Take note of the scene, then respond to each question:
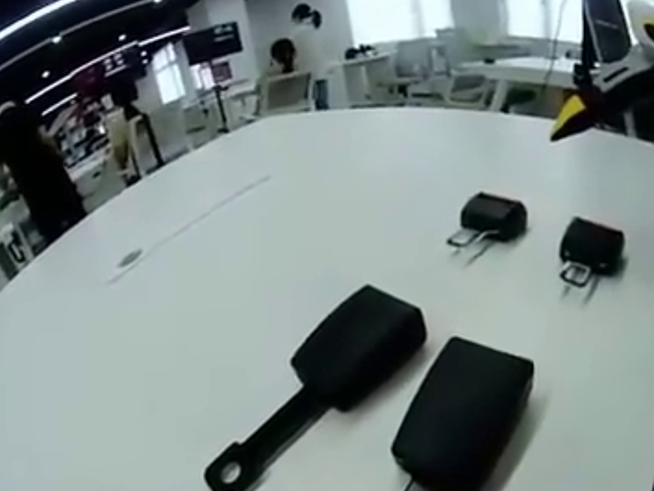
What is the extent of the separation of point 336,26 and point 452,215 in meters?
4.673

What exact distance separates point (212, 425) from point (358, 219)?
25.6 centimetres

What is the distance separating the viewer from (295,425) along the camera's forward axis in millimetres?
213

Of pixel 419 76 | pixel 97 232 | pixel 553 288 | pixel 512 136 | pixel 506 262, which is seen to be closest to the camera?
pixel 553 288

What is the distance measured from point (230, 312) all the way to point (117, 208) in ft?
1.972

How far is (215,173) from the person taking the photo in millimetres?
735

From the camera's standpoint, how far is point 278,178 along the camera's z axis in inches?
23.45

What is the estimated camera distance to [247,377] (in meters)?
0.262

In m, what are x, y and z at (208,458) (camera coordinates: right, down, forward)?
(-0.079, 0.125, 0.212)

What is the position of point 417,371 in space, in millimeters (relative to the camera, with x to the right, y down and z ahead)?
(55, 77, 229)

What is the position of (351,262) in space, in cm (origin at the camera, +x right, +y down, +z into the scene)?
(2.1, 1.5, 35.0)

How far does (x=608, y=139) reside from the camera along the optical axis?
53.1cm

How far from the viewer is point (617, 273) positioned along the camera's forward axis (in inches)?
10.20

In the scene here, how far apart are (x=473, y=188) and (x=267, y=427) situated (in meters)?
0.345

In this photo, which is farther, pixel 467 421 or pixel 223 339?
pixel 223 339

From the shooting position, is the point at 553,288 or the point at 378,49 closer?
the point at 553,288

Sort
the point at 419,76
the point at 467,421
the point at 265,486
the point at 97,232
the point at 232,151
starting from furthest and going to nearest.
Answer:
the point at 419,76 > the point at 232,151 > the point at 97,232 > the point at 265,486 > the point at 467,421

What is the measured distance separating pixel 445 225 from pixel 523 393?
224mm

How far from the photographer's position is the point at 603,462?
14.2cm

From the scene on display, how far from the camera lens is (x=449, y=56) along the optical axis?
3.546m

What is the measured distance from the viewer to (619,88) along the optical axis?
0.800 feet

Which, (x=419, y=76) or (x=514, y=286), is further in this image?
(x=419, y=76)

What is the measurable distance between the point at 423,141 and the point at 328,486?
0.543 metres
